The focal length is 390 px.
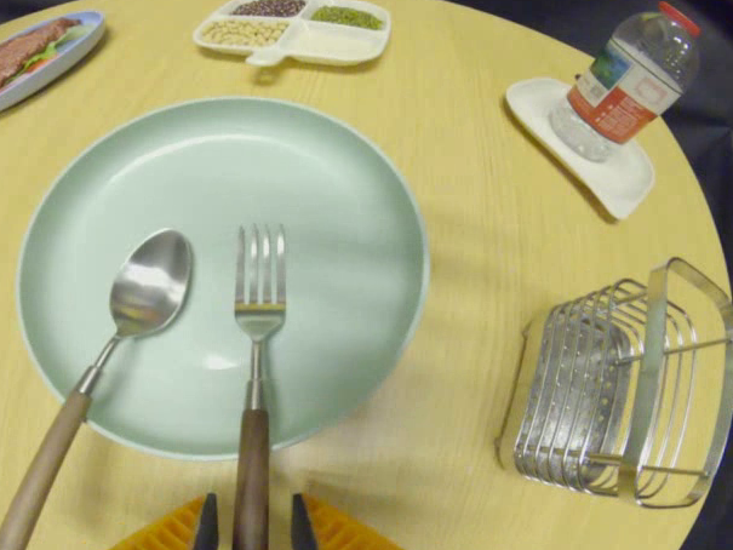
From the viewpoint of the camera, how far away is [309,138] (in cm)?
20.9

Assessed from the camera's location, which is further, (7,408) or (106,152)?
(106,152)

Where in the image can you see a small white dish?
[606, 175]

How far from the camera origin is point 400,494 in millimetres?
154

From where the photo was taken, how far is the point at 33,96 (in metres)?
0.23

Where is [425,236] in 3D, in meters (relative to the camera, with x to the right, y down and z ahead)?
(0.028, -0.021, 0.182)

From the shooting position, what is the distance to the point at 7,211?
176 mm

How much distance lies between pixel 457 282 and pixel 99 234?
195 mm

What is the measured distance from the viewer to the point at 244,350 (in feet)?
0.55

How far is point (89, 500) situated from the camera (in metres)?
0.12

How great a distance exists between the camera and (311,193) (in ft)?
0.67

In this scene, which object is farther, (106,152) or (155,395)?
(106,152)

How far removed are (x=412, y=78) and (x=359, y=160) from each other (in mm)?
148

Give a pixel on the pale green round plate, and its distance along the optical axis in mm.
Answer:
(333, 188), 206 mm

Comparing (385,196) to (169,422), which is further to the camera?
(385,196)

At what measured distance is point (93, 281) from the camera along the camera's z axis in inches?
6.46

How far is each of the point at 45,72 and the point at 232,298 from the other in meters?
0.30

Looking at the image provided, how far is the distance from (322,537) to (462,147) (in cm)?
26.3

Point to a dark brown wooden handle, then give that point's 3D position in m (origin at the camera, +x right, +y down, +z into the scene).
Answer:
(251,454), at (-0.040, 0.076, 0.125)

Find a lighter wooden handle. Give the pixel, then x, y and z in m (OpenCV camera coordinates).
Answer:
(91, 383), at (-0.112, 0.049, 0.126)

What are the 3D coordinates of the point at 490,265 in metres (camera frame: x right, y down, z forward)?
(0.071, -0.008, 0.215)
